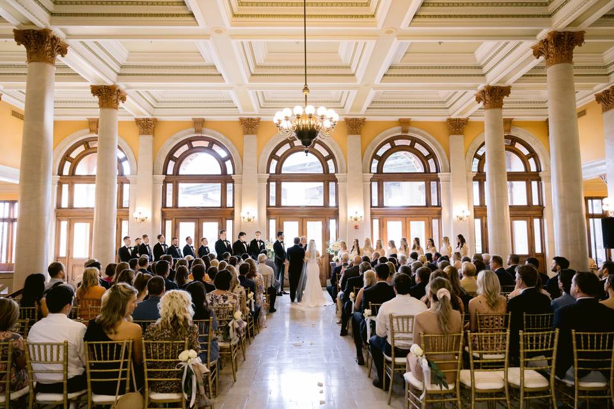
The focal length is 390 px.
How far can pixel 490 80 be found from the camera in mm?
11141

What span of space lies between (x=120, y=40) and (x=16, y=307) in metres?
7.48

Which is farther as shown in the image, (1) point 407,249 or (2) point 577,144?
(1) point 407,249

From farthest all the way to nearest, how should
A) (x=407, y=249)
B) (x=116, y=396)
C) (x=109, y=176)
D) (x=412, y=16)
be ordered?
(x=407, y=249) → (x=109, y=176) → (x=412, y=16) → (x=116, y=396)

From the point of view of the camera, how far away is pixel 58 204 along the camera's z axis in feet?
49.1

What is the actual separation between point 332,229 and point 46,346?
12148mm

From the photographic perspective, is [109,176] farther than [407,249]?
No

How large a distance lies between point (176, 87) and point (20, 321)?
876cm

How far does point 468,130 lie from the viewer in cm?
1518

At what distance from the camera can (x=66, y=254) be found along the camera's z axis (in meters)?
14.8

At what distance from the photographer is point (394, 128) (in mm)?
15109

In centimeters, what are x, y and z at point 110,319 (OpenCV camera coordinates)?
(-165, 97, 332)

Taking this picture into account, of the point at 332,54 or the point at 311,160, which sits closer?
the point at 332,54

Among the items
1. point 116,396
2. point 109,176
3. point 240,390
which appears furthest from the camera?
point 109,176

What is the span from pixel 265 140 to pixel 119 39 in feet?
22.6

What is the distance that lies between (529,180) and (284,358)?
13.4 meters

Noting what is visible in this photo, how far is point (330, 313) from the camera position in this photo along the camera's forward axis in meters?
9.44

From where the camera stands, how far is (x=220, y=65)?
1020cm

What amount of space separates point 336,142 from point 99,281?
10.5m

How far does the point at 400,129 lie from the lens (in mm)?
15125

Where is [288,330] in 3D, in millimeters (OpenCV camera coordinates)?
(-359, 2474, 7758)

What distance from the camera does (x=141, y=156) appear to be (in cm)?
1471

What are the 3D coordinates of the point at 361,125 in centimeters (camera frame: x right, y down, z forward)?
(204, -298, 1484)
